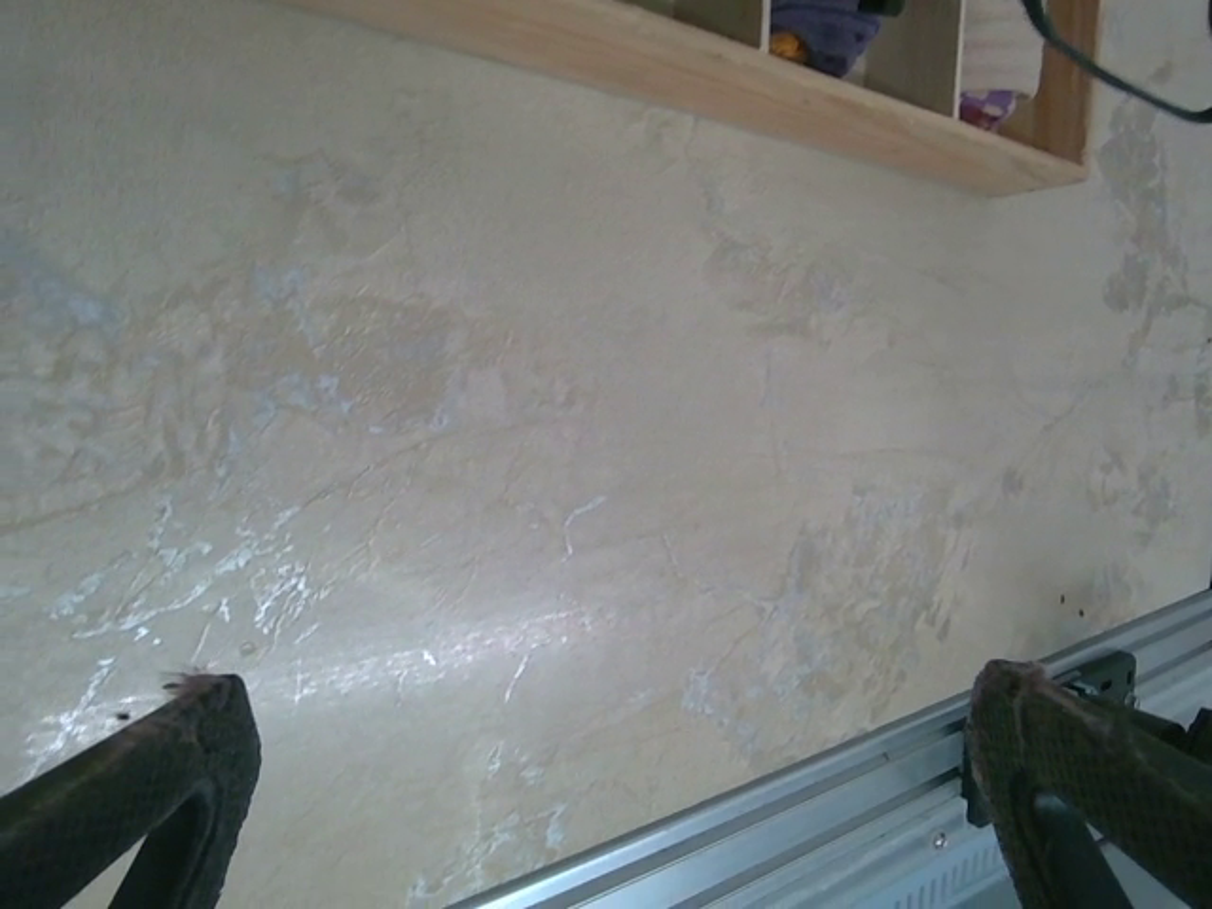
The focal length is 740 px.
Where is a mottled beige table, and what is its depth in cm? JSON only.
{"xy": [570, 379], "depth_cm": 27.3}
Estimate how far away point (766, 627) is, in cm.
34.0
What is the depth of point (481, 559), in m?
0.26
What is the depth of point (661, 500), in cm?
30.1
